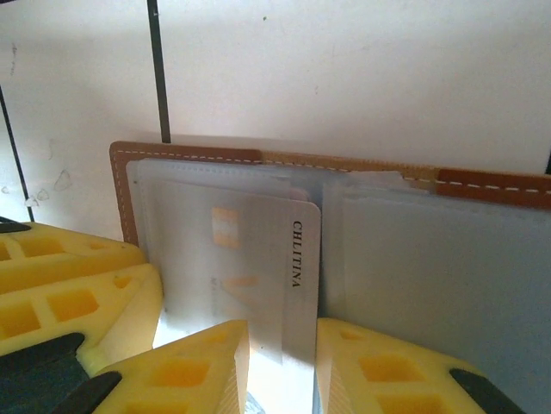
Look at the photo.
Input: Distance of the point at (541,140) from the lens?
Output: 0.062 m
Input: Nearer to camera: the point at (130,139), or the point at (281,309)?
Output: the point at (281,309)
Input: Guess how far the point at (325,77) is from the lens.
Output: 0.078 m
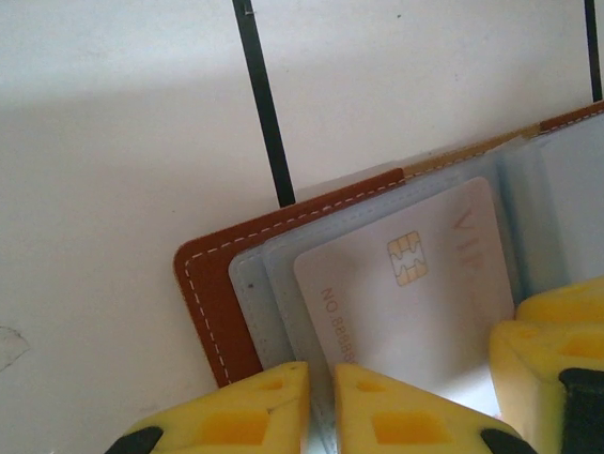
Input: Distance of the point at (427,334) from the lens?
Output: 0.100 m
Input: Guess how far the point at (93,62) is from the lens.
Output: 0.083 m
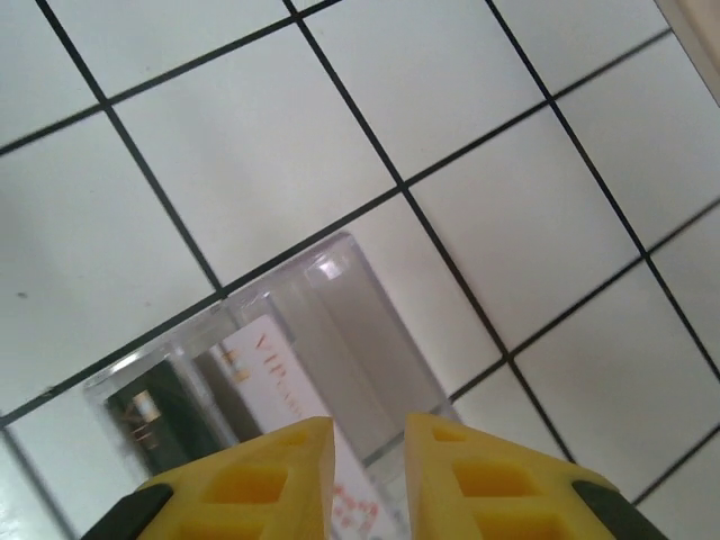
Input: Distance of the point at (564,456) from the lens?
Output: 0.221 m
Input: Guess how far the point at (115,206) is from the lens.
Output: 0.194 m
